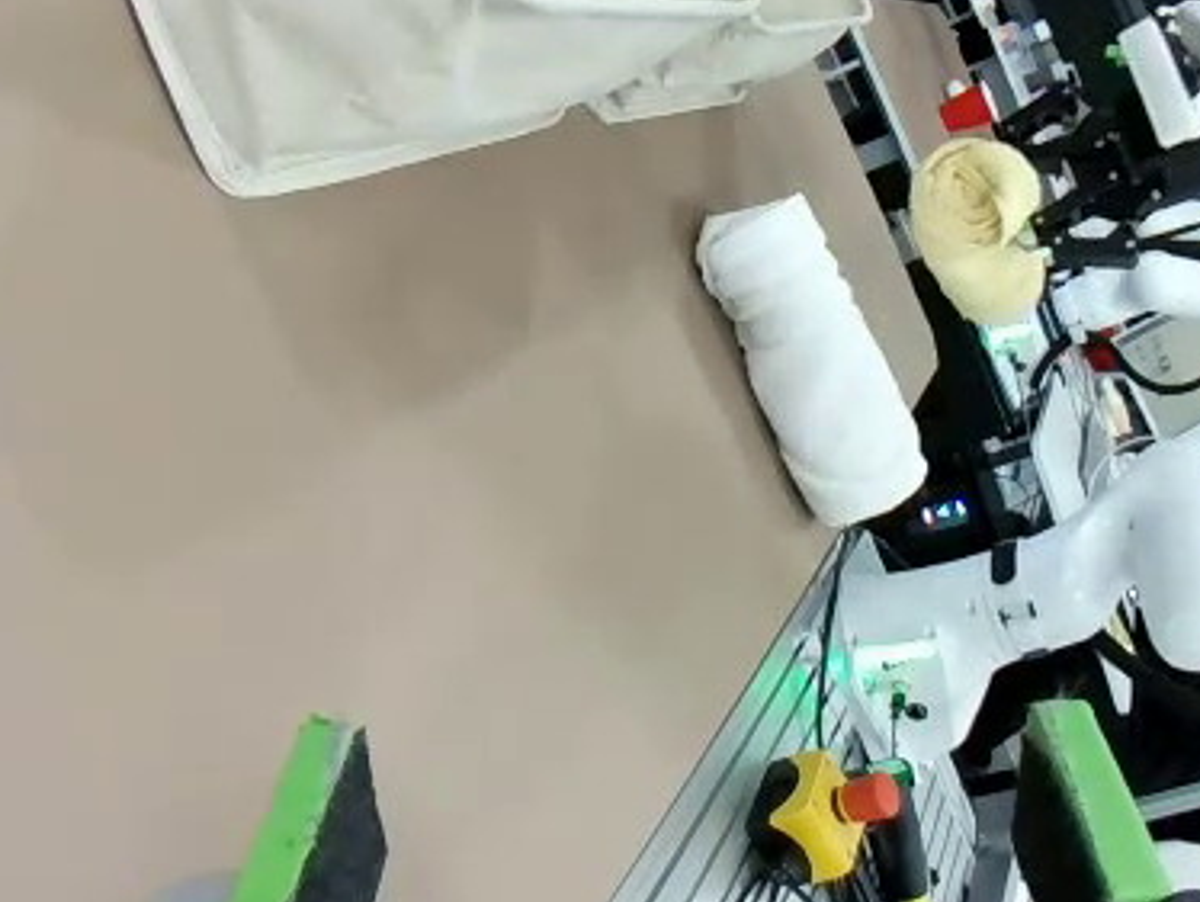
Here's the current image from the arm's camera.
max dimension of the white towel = 8.2 inches.
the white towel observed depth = 28.1 inches.
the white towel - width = 3.1 inches.
